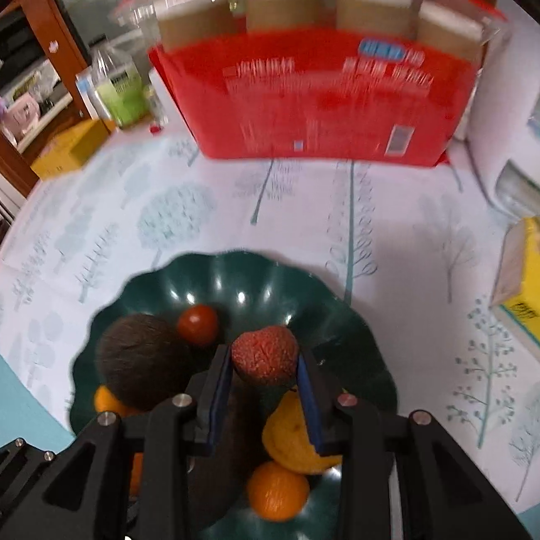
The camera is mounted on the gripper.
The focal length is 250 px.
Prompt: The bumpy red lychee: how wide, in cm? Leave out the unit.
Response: 3.0

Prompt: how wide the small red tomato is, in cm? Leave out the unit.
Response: 2.8

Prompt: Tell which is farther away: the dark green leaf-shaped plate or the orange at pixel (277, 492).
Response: dark green leaf-shaped plate

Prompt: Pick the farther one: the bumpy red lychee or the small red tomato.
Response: small red tomato

